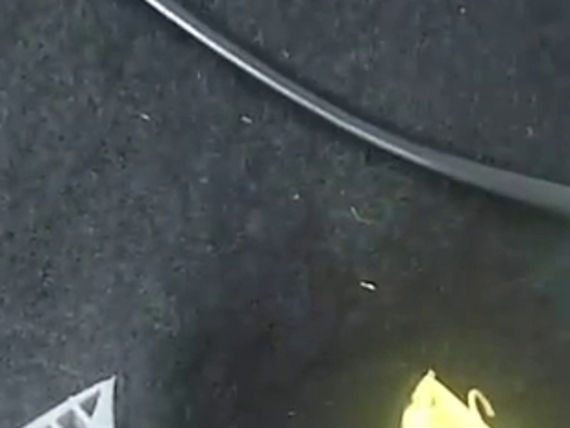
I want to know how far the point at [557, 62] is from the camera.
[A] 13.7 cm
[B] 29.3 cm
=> [A]
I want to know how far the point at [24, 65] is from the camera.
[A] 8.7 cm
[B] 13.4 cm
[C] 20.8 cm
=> [B]
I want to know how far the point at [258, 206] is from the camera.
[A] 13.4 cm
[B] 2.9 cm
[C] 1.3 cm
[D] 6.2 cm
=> [A]
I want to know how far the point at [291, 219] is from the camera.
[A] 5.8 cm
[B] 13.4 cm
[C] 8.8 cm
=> [B]
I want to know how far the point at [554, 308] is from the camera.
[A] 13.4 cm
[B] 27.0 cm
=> [A]
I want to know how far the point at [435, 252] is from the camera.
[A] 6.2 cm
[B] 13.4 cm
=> [B]
